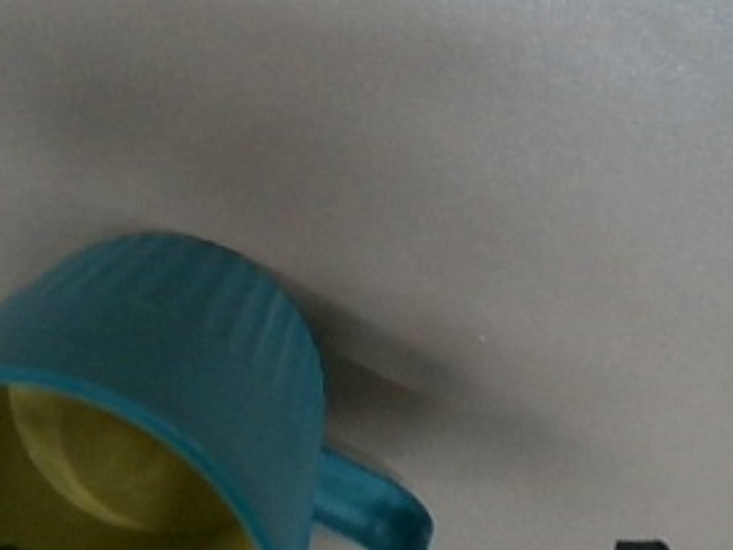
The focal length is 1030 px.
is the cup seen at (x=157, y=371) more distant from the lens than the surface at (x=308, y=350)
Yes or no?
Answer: No
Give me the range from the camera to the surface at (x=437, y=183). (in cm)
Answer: Depth: 22.5 cm.
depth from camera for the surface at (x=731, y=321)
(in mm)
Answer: 232 mm or so.
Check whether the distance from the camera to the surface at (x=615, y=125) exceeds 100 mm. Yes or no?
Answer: Yes
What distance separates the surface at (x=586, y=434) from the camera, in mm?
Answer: About 240 mm.
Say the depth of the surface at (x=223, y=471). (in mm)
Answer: Looks like 154 mm.
